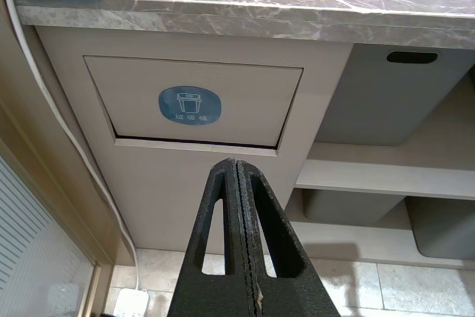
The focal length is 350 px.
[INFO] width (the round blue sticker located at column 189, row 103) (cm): 10.0
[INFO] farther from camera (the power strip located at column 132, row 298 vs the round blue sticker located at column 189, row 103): power strip
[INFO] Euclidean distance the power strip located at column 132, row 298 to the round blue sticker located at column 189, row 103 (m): 0.702
